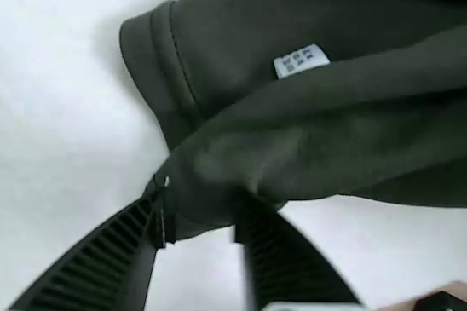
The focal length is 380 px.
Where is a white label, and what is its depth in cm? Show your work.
Location: (310, 57)
Endpoints: (275, 68), (323, 53)
Size in pixels = √((323 - 275)² + (68 - 53)²) = 50 px
True size ≈ 1.7 cm
Depth = focal length · true size / size in pixels = 380 · 1.7 / 50 = 12.9 cm
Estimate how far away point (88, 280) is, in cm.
8.9
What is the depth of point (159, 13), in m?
0.132
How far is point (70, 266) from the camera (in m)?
0.093
